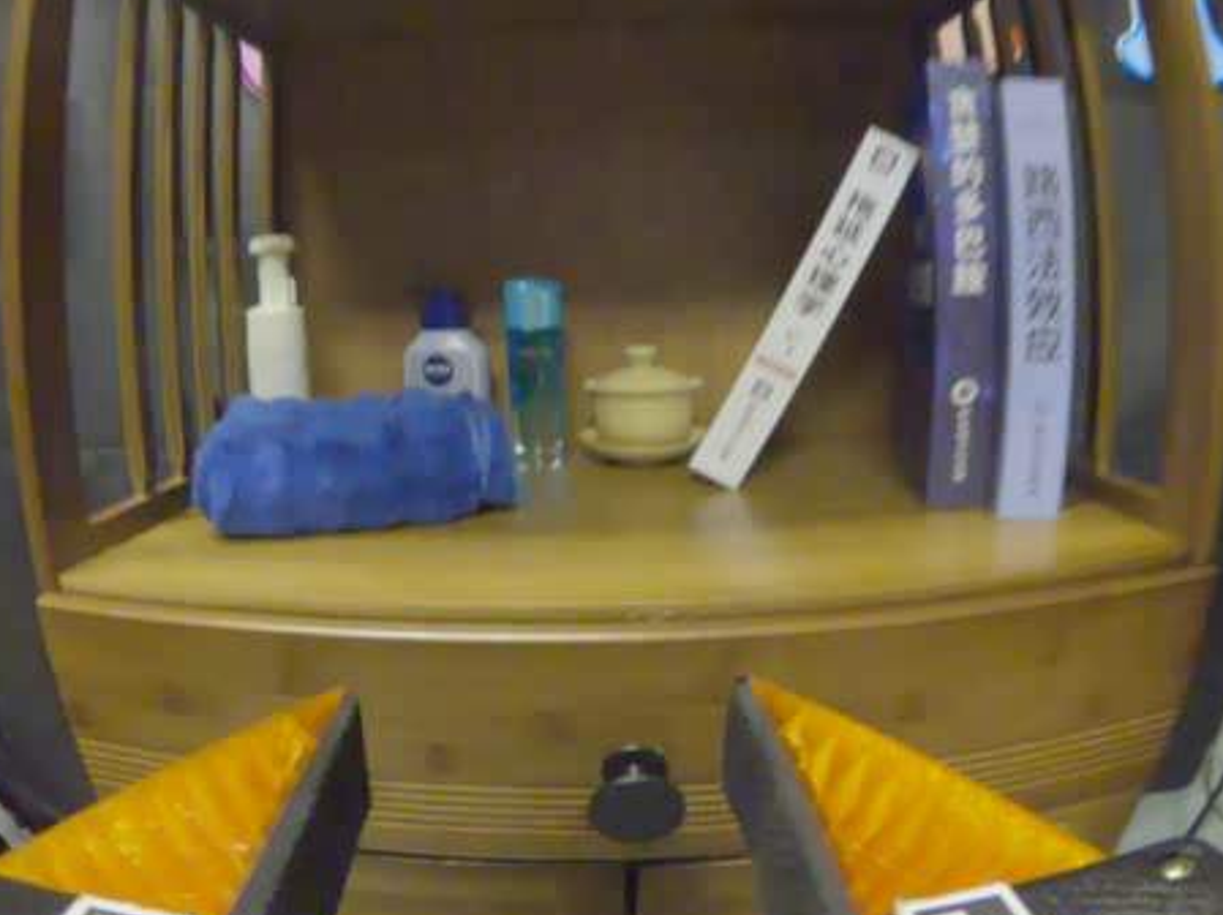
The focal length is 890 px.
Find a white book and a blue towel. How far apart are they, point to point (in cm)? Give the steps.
White book: pixel (878, 170), depth ≈ 48.2 cm
Blue towel: pixel (393, 456), depth ≈ 45.0 cm
Offset across the image ≈ 32.6 cm
Depth offset = 48.2 - 45.0 = 3.2 cm
Distance = √(offset across the image² + depth offset²) = √(32.6² + 3.2²) = 32.8 cm
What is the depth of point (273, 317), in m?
0.598
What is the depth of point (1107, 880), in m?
0.065
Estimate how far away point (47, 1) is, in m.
0.347
